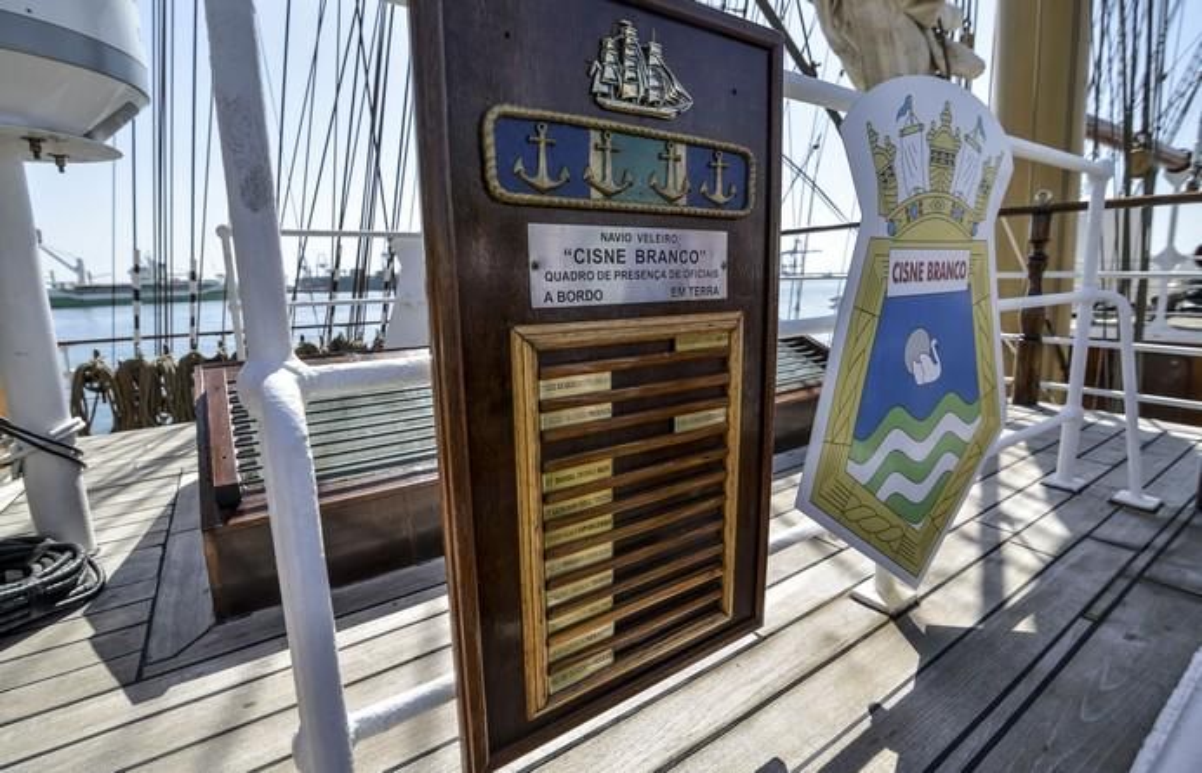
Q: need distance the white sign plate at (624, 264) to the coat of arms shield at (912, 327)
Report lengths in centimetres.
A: Looks like 61.4 cm.
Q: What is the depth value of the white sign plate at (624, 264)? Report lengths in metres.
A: Its depth is about 0.904 m.
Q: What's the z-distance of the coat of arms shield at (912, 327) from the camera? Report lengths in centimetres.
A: I'd say 124.1 cm.
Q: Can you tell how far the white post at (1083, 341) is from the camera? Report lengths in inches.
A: 77.4 in, roughly.
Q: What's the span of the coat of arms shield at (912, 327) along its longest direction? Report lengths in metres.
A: close to 0.850 m
